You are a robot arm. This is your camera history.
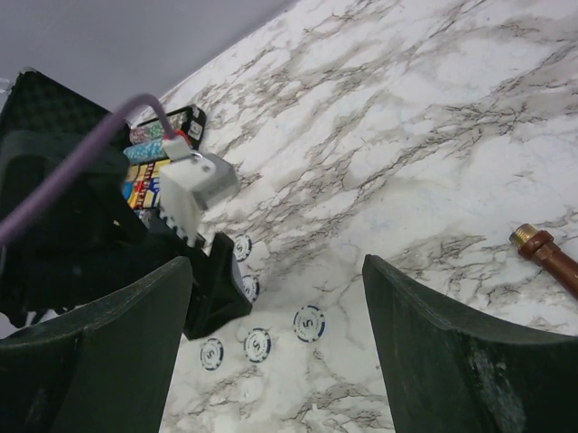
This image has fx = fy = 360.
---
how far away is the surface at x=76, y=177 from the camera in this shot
21.0 cm
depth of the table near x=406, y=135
40.2 cm
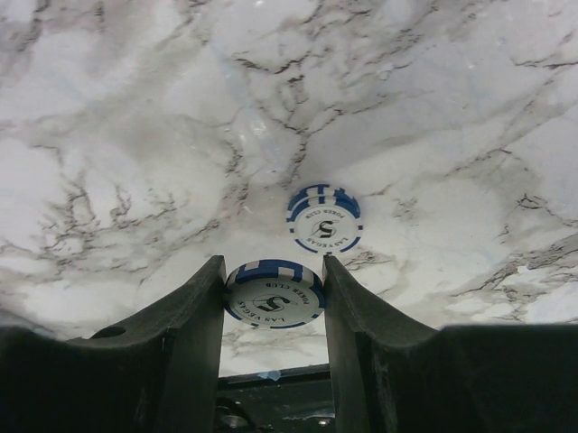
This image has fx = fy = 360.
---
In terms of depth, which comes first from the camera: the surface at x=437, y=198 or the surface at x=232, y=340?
The surface at x=437, y=198
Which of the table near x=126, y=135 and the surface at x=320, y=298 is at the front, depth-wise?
The surface at x=320, y=298
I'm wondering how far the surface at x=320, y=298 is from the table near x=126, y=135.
13.0 cm
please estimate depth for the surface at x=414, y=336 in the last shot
6.6 cm
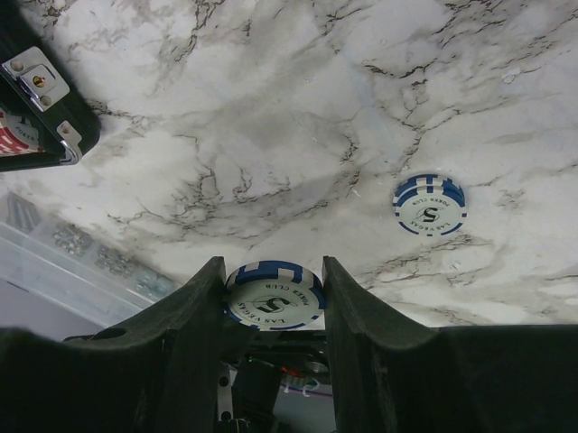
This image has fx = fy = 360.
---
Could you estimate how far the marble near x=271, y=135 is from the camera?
21.2 cm
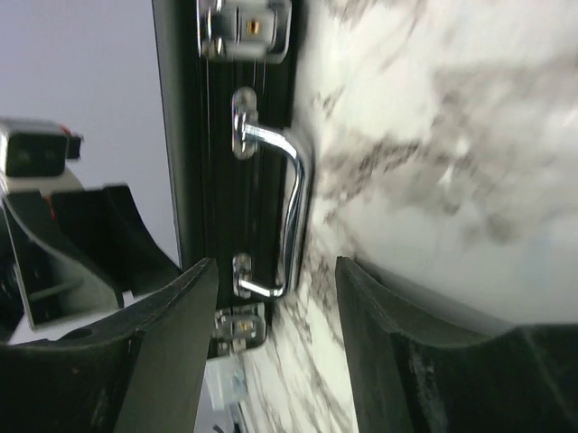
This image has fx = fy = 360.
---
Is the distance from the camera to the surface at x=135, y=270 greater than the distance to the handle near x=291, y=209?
Yes
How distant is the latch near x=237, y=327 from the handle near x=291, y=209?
12.8 cm
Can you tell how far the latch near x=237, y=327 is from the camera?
27.0 cm
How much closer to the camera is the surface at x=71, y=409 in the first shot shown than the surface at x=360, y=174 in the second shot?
11.2 cm
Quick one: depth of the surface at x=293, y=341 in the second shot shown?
29.0 cm
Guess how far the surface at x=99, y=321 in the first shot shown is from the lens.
8.2 cm
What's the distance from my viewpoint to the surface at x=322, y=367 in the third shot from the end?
31.8 cm
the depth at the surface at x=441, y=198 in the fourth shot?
9.3 cm
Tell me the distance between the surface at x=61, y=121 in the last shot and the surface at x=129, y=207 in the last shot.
36.4 cm
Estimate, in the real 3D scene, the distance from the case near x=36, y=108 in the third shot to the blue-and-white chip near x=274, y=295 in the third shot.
17.9 cm
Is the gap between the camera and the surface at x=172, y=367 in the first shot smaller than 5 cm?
No
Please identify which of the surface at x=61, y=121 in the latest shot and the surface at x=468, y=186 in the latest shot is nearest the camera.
The surface at x=468, y=186 in the latest shot
